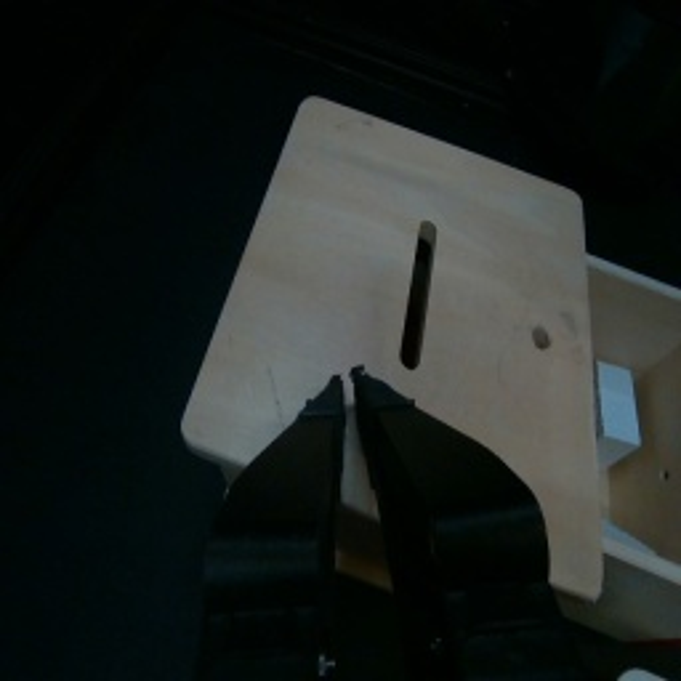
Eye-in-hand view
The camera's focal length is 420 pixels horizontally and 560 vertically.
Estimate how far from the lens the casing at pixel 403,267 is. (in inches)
Close to 6.4in.

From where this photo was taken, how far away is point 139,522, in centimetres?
Point 139,522 sits about 22.5cm away.

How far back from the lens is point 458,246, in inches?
6.7in, roughly.

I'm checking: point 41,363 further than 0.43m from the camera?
nope

